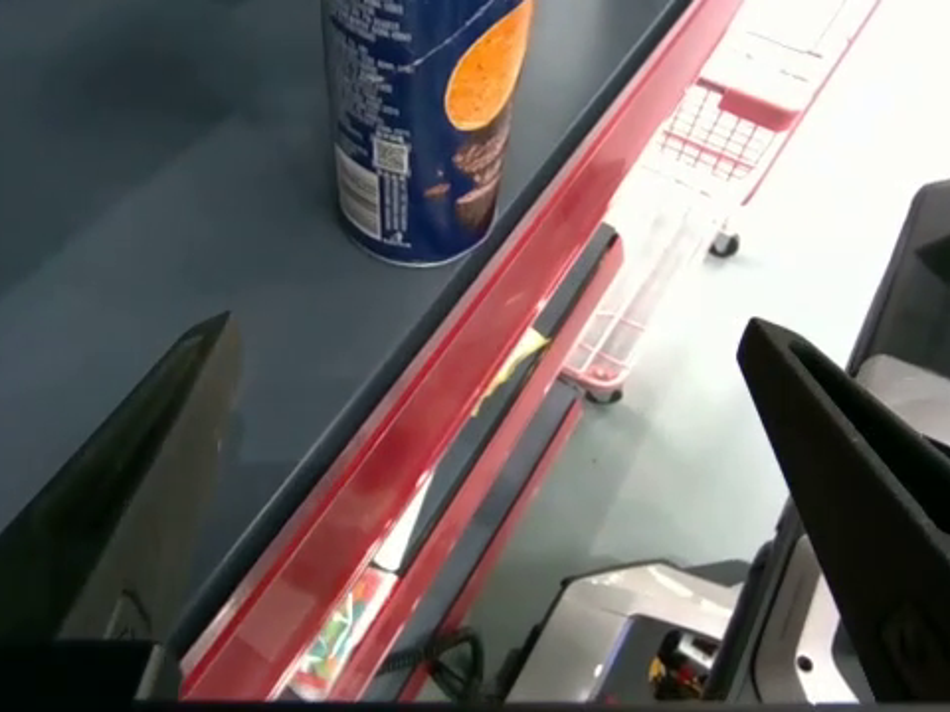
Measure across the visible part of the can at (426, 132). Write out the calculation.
Physical span ~ 6.3 cm
Edge pixels: (333, 132), (509, 132)
Span in pixels = 509 - 333 = 176 px
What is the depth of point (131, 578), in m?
0.08
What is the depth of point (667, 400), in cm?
131.9
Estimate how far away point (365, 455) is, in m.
0.22
